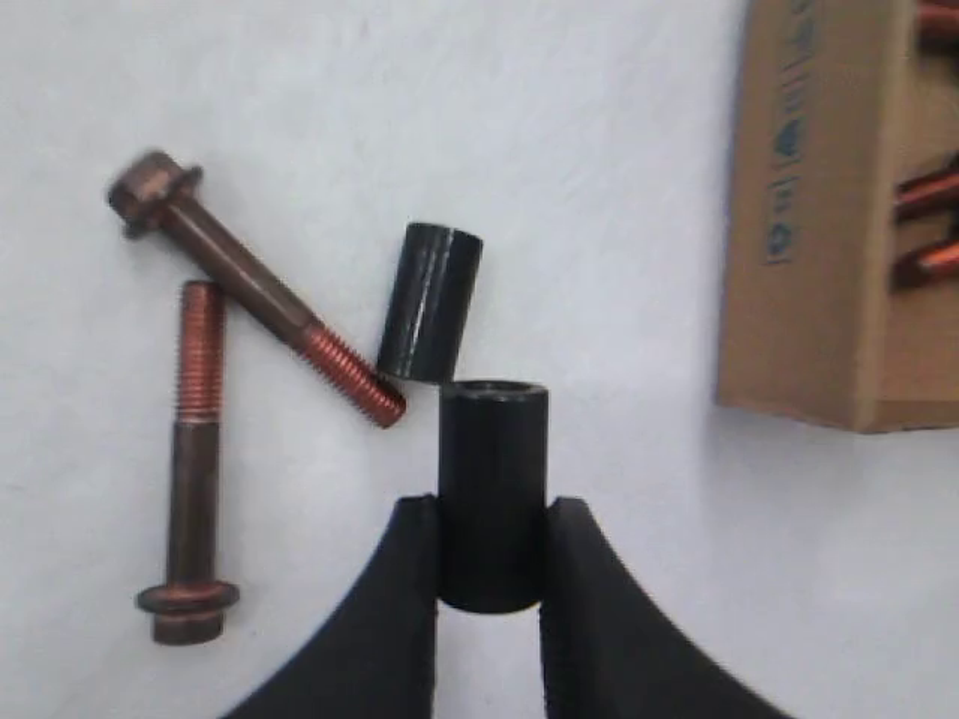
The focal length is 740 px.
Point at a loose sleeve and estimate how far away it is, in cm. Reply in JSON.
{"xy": [430, 301], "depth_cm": 16.0}
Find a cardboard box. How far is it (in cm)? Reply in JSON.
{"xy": [809, 225], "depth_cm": 15.4}
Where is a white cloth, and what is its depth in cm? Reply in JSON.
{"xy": [598, 179], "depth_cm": 18.3}
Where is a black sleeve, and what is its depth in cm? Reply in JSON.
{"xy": [492, 478], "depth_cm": 10.7}
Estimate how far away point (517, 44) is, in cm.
17.4
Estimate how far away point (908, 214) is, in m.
0.19
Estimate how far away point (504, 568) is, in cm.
10.8
